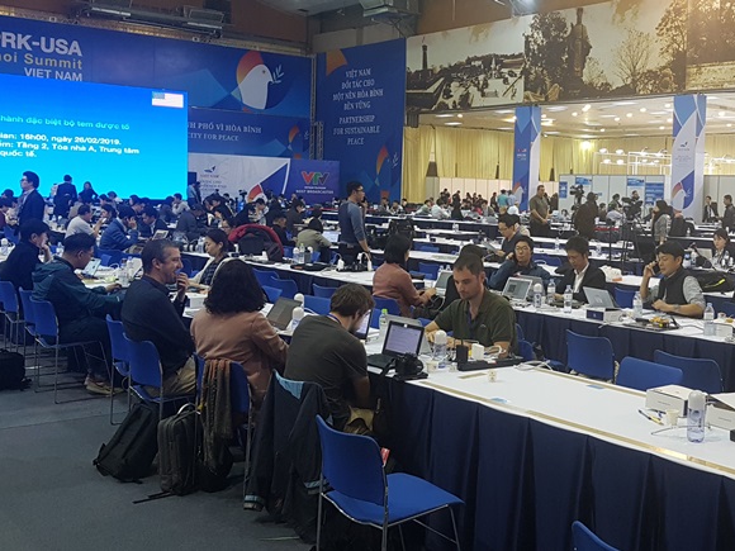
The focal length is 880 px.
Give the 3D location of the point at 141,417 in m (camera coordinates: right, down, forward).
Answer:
(-1.20, 0.76, 4.62)

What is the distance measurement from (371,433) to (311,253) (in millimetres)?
5867

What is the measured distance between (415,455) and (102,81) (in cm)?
2011

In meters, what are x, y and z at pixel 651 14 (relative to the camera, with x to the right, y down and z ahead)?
(5.55, -5.09, 17.25)

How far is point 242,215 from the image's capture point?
12850 millimetres

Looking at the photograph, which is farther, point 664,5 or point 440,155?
point 440,155

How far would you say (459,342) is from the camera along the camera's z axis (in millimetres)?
4327

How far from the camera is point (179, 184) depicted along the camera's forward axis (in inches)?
804

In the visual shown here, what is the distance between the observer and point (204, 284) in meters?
7.04

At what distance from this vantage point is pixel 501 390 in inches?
146

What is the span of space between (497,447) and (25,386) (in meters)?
4.39

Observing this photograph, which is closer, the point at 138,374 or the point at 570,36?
the point at 138,374

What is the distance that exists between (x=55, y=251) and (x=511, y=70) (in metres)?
13.1

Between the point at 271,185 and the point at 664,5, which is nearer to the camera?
the point at 664,5

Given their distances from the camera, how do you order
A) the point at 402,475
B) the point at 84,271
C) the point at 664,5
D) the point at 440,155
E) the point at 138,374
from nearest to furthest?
the point at 402,475
the point at 138,374
the point at 84,271
the point at 664,5
the point at 440,155

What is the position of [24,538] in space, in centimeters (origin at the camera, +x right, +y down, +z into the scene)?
(-150, 115, 378)

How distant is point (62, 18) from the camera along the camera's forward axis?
21.3m

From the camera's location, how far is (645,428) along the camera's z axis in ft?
10.3

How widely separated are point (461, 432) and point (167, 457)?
1655 mm

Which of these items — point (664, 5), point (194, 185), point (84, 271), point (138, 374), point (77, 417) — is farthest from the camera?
point (194, 185)

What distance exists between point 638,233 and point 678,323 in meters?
7.82

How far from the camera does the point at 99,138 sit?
19.1 metres

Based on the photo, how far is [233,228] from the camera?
11.1 m
